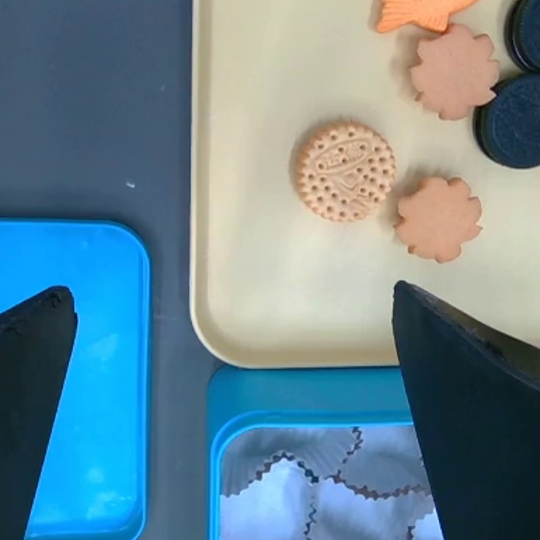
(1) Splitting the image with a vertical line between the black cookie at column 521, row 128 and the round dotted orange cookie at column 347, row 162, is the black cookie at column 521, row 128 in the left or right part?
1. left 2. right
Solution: 2. right
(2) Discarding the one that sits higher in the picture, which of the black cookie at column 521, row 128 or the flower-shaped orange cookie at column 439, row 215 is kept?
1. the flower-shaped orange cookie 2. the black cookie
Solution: 1. the flower-shaped orange cookie
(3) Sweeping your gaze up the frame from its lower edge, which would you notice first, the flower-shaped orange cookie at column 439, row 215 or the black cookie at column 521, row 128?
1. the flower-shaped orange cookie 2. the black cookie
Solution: 1. the flower-shaped orange cookie
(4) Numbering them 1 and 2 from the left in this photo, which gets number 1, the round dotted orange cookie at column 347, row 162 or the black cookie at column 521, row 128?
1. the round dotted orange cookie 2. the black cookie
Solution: 1. the round dotted orange cookie
